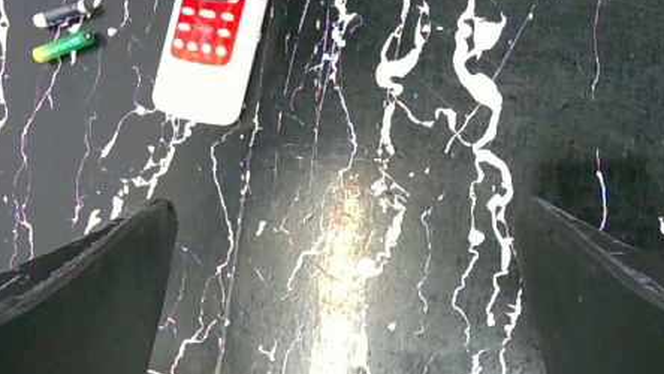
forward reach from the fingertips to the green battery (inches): 8.0
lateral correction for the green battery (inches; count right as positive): -6.7
